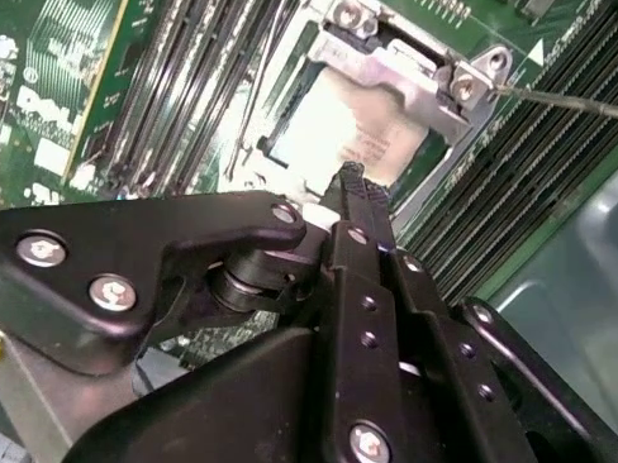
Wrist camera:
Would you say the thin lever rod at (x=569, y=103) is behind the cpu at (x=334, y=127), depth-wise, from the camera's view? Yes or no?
No

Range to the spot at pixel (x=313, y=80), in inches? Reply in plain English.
The spot at pixel (x=313, y=80) sits 6.6 inches from the camera.

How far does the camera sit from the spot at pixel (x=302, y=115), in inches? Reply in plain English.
The range from the camera to the spot at pixel (x=302, y=115) is 6.8 inches.

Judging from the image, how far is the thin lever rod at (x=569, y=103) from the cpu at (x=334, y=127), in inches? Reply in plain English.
The cpu at (x=334, y=127) lies at a distance from the thin lever rod at (x=569, y=103) of about 2.9 inches.

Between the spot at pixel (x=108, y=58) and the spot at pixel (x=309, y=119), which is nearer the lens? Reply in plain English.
When the spot at pixel (x=309, y=119) and the spot at pixel (x=108, y=58) are compared by distance to the camera, the closer is the spot at pixel (x=108, y=58).

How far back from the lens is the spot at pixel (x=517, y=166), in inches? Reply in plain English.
The depth of the spot at pixel (x=517, y=166) is 7.2 inches.

